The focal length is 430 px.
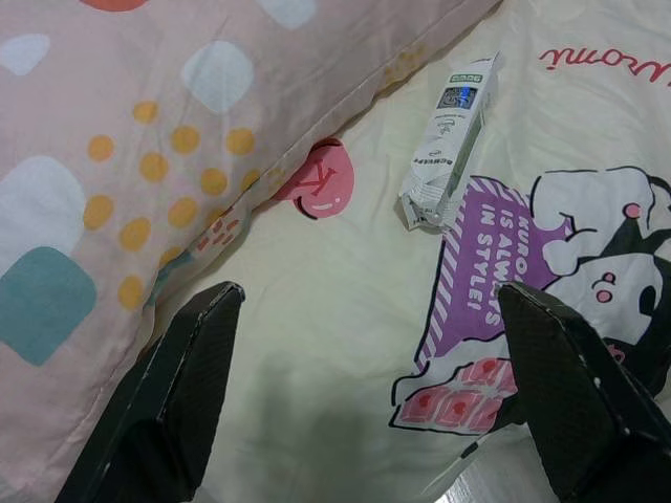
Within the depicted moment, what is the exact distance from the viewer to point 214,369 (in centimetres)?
9.2

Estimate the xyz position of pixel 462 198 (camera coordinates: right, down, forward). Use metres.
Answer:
(0.087, -0.040, 0.306)

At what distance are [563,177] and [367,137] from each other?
0.15m

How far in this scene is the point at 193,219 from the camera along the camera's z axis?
0.23 metres

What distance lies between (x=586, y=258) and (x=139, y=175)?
28.2 centimetres

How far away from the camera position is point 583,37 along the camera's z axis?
15.70 inches

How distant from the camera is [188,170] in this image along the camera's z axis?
22.8 centimetres

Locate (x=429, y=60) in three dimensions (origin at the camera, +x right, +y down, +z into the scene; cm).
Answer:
(7.7, -16.7, 37.2)

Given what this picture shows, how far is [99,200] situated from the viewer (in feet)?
0.69

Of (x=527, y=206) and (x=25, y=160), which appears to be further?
(x=527, y=206)

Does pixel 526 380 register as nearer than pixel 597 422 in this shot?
No

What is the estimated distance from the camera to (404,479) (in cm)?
32.0

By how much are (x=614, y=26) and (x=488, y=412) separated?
1.204 ft

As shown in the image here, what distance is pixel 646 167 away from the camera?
32.3 cm

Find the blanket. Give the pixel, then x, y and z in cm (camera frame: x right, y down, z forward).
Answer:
(346, 315), at (0.4, 3.8, 27.3)

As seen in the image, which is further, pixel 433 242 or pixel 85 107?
pixel 433 242

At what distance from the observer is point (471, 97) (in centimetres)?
31.5

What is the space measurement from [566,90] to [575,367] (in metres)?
0.36
